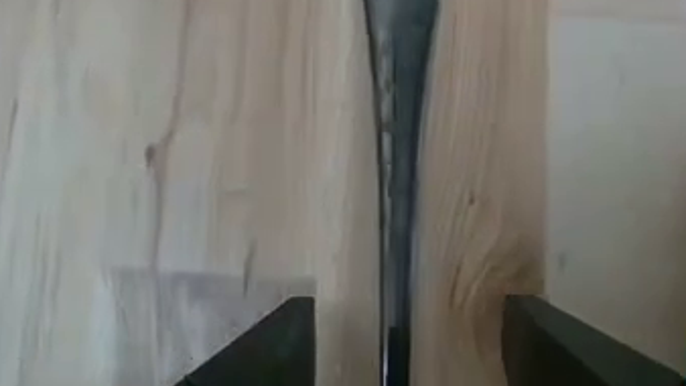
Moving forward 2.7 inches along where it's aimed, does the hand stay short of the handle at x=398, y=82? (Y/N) N
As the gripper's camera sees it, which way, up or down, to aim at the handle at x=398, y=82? up
